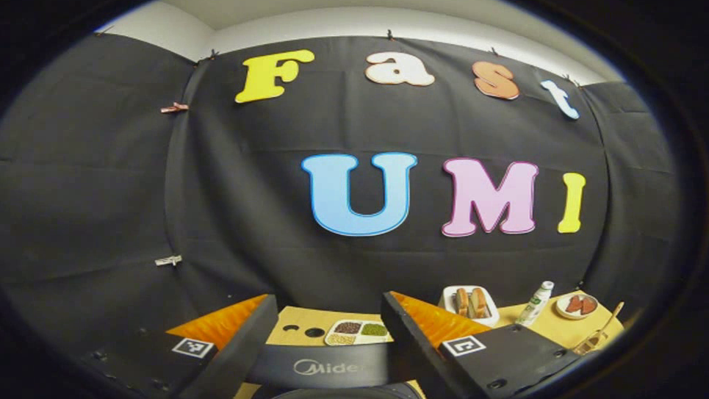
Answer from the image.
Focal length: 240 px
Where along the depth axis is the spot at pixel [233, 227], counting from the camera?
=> About 67.1 centimeters
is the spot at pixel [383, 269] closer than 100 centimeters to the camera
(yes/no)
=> Yes
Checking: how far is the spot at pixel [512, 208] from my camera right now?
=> About 64.3 centimeters
